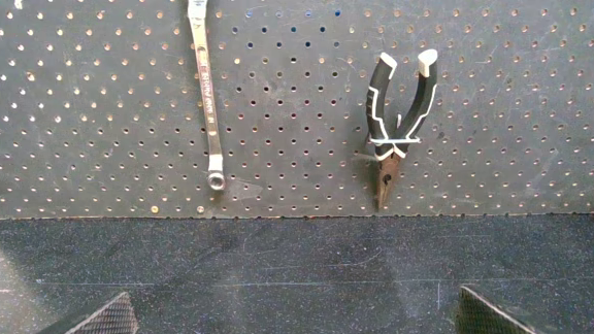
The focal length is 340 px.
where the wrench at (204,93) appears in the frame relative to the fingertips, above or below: Above
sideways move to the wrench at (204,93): Left: 0.09 m
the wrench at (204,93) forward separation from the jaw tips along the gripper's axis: 0.24 m
